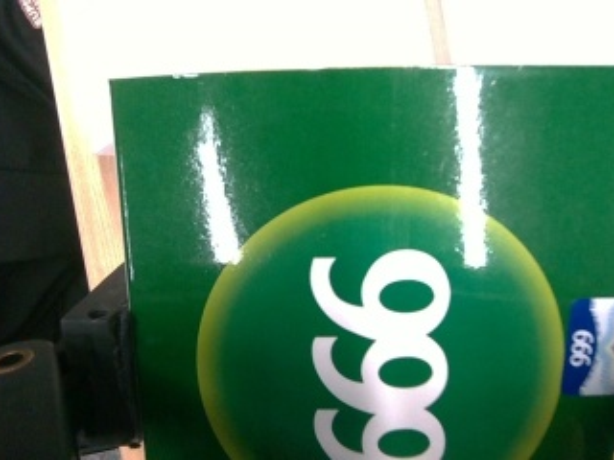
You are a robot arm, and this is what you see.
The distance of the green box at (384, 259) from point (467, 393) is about 1 inch.
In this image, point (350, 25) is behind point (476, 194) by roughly 8 inches.
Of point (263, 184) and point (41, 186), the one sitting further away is point (41, 186).
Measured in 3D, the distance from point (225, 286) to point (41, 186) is 10 inches.
